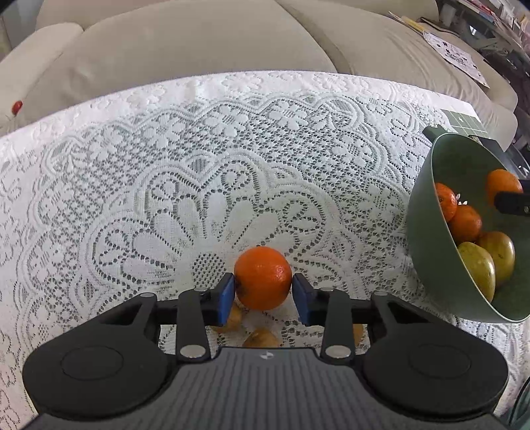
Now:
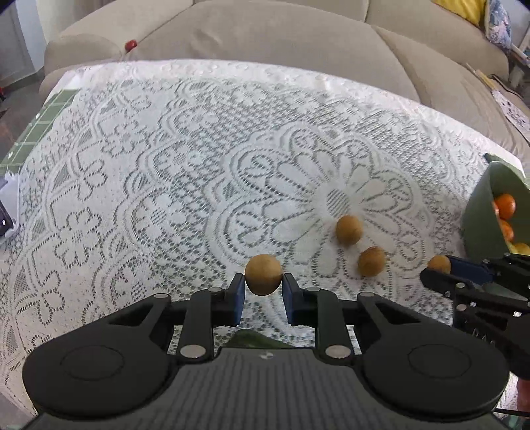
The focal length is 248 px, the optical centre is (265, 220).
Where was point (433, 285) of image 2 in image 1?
hidden
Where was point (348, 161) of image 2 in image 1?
[221, 201]
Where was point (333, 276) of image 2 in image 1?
hidden
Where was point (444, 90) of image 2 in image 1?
[364, 47]
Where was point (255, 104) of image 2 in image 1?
[110, 154]
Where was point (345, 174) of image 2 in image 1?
[216, 223]
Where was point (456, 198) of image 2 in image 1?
[394, 194]
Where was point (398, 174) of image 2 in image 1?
[299, 191]
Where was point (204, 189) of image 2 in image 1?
[68, 293]
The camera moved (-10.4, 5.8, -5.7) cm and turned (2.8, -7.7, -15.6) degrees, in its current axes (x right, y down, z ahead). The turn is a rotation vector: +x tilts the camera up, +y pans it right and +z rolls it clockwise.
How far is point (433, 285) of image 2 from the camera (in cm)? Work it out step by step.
Match in image 1: hidden, so can't triangulate
Depth by eye ≈ 16.3 cm
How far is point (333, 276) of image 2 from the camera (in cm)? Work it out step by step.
Match in image 1: hidden, so can't triangulate
Depth by eye ≈ 21.0 cm
